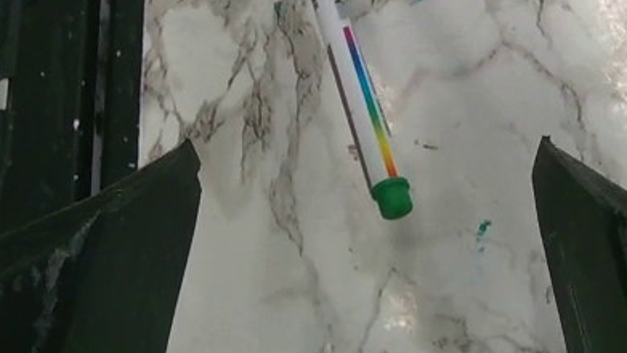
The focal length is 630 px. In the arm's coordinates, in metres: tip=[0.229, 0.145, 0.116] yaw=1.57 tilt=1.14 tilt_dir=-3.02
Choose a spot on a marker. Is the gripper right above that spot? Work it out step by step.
Marker: pixel (392, 191)
Going straight down, the gripper lands at: (386, 175)
Error right in the picture: about 0.001 m
Error up in the picture: about -0.004 m
Picture right, in the arm's axes = (cos(yaw), sin(yaw)) = (cos(1.57), sin(1.57)) = (0.001, 1.000)
Picture up, in the arm's axes = (-sin(yaw), cos(yaw)) = (-1.000, 0.001)
Move = error right * picture right + error up * picture up = 0.001 * (0.001, 1.000) + (-0.004) * (-1.000, 0.001) = (0.004, 0.001) m
Target = tip + move = (0.229, 0.145) + (0.004, 0.001) = (0.233, 0.146) m
Distance to move = sqrt(0.004^2 + 0.001^2) = 0.004 m
Lined up (within 0.02 m)? 0.004 < 0.02, so yes
